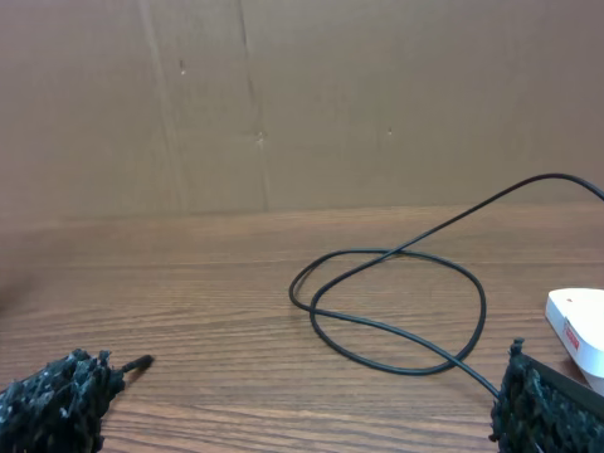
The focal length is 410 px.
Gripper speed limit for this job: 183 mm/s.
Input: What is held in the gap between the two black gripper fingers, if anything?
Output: Nothing
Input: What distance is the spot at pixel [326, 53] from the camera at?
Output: 558 mm
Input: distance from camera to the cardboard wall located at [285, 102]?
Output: 593 mm
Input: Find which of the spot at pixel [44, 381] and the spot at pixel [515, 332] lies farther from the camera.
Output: The spot at pixel [515, 332]
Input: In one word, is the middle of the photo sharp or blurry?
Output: Sharp
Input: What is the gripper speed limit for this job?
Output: 183 mm/s
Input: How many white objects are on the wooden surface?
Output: One
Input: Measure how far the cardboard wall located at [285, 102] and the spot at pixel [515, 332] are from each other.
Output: 420 mm
